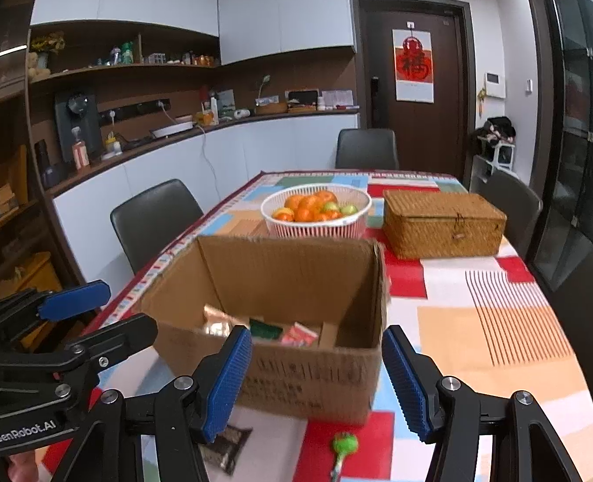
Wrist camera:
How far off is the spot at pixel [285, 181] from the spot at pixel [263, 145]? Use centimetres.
106 cm.
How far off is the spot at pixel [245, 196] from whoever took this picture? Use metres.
0.94 m.
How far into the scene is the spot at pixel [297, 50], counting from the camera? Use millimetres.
1563 mm.
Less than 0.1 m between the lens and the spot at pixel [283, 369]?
No.
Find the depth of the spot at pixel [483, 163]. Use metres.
1.70 m.
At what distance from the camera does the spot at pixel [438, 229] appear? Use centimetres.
46 cm.
